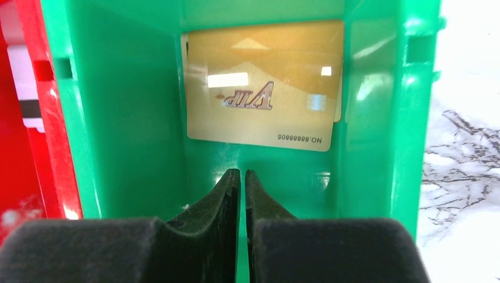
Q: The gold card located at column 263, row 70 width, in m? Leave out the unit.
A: 0.090
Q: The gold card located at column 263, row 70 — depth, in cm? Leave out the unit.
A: 14.2
